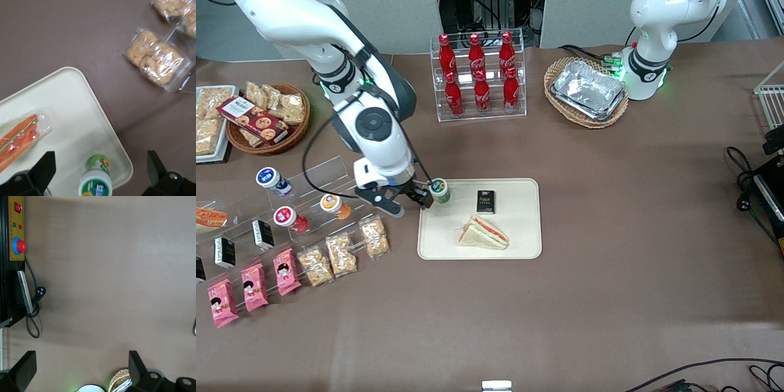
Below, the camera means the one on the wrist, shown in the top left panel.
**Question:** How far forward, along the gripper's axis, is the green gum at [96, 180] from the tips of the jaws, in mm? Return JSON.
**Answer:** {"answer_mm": 81}

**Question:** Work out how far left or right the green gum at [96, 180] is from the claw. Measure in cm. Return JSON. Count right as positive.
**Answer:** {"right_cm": -1.6}

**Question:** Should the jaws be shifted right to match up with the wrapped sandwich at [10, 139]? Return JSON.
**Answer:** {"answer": false}

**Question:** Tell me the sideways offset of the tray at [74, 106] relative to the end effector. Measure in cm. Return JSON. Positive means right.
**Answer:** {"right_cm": -6.9}

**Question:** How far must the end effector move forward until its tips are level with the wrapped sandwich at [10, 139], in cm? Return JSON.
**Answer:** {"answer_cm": 9.7}

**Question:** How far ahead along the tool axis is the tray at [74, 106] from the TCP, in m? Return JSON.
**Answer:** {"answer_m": 0.168}

